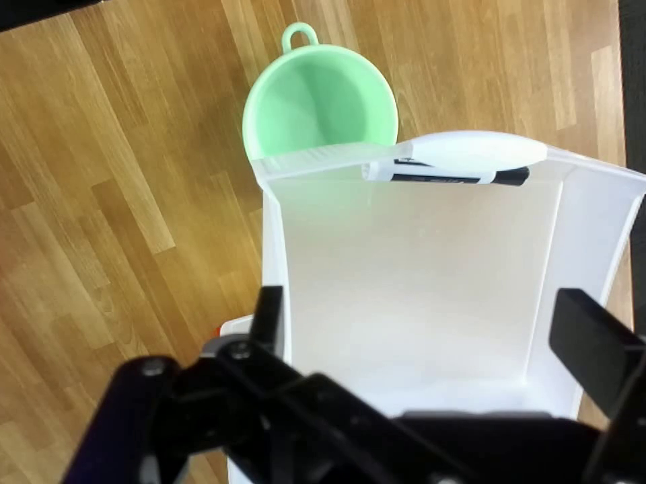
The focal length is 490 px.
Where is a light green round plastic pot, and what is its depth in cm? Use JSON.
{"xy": [320, 103], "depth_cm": 52.6}
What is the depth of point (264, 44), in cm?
49.9
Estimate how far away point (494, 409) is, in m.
0.425
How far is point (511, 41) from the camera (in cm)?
55.8
